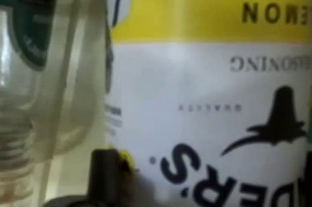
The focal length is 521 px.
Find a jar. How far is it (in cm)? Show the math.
Location: (215, 9)
Edge pixels: (109, 80), (311, 80)
Size in pixels = 311 - 109 = 202 px
True size: about 5.7 cm
Depth = focal length * true size / size in pixels = 521 * 5.7 / 202 = 14.7 cm
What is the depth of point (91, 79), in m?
0.215
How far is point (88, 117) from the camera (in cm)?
21.9
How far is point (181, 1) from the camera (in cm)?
13.6
